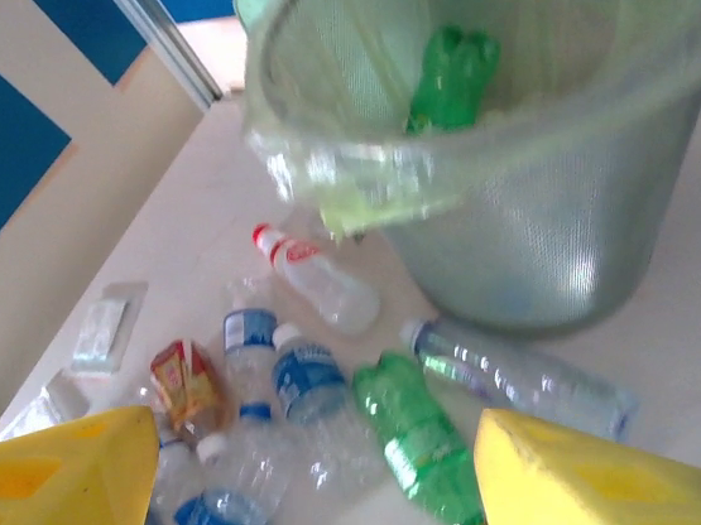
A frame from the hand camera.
In the end effector's own frame, reaching the green bottle at (428, 457) takes a move of 3.3 inches to the right, 8.7 inches down and 7.4 inches forward.
